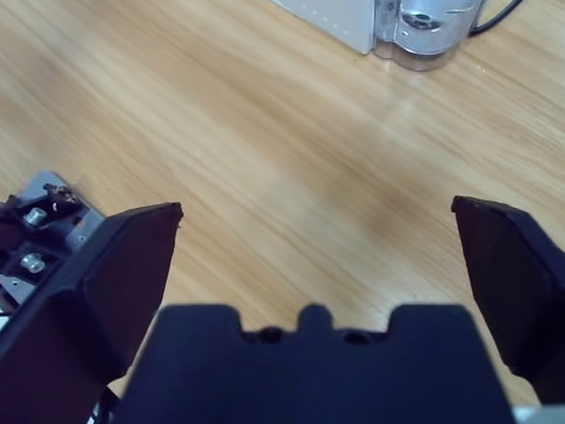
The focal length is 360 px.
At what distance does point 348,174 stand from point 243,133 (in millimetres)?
107

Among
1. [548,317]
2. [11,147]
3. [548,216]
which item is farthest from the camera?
[11,147]

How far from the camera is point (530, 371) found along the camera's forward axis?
8.0 cm

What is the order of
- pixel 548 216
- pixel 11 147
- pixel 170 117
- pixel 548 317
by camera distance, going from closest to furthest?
pixel 548 317 → pixel 548 216 → pixel 170 117 → pixel 11 147

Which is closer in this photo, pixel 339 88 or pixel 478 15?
pixel 478 15

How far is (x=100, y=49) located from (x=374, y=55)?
0.286 m

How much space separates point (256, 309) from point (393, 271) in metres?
0.122

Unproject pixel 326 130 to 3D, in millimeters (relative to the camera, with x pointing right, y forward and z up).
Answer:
(40, 332, 75)

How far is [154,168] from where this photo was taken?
1.185 ft

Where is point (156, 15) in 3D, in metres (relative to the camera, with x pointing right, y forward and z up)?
(-0.131, 0.396, 0.205)

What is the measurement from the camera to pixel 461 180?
0.298 meters

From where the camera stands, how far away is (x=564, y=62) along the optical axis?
296mm

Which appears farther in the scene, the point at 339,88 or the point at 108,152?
the point at 108,152

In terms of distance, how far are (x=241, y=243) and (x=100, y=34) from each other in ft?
0.911

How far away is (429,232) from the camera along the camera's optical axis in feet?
0.967

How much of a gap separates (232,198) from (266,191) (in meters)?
0.033

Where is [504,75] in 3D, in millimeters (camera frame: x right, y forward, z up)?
(196, 306, 120)

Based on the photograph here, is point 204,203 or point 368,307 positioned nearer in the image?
point 368,307

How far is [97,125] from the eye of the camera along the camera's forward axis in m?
0.384

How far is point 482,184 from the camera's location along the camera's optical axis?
0.961ft

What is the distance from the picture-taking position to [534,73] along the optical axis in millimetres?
301

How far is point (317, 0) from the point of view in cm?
31.3

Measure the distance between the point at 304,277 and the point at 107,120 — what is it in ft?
0.836
